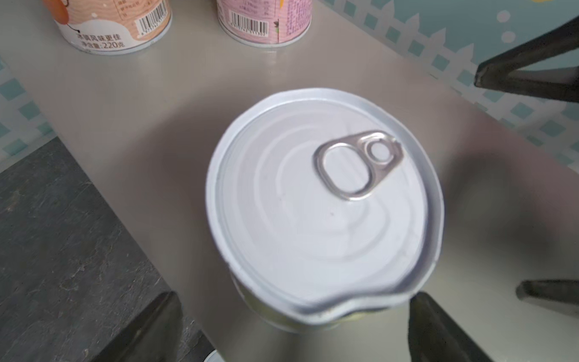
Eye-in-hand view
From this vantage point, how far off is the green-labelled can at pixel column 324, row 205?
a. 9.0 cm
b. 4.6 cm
a
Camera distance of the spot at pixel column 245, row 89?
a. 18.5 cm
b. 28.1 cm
a
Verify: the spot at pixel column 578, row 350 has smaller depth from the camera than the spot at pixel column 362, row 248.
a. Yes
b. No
b
